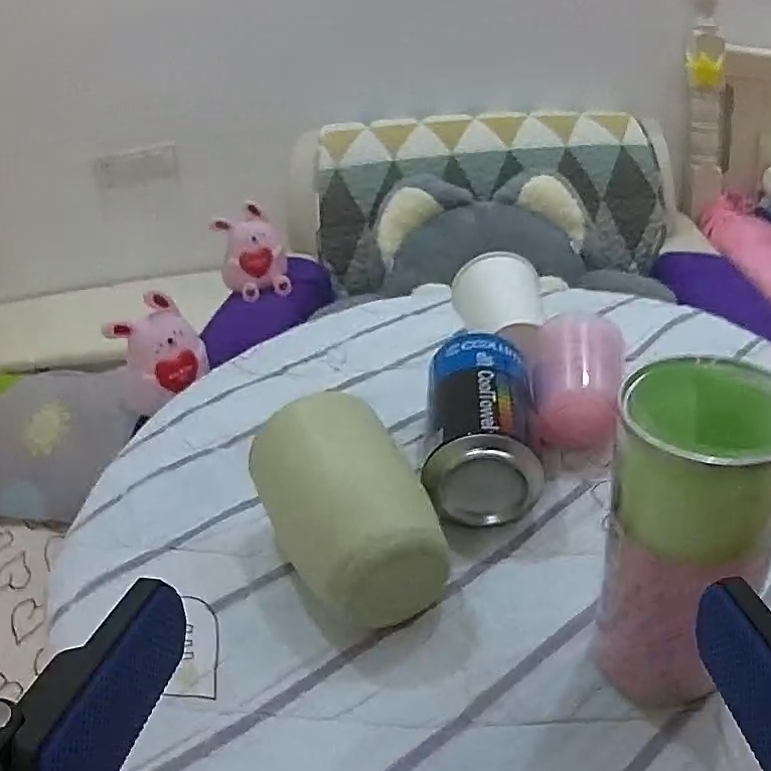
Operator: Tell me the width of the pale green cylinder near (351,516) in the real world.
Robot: 0.072 meters
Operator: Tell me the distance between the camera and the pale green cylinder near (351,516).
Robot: 0.259 meters
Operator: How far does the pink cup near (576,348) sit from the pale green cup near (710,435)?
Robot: 0.162 meters
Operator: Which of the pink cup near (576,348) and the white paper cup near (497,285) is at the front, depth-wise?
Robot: The pink cup
